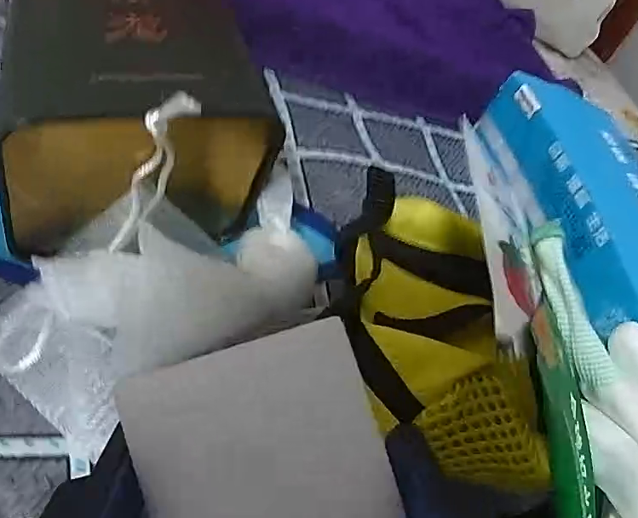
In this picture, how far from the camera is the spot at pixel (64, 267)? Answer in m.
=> About 0.125 m.
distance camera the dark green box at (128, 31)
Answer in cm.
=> About 13.6 cm.
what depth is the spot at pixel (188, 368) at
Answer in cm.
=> About 10.5 cm.
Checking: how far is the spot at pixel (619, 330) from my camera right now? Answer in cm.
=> About 15.5 cm.
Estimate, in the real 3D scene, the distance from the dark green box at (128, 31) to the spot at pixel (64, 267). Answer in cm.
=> About 7.1 cm.
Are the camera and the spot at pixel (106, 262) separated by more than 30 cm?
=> Nope.
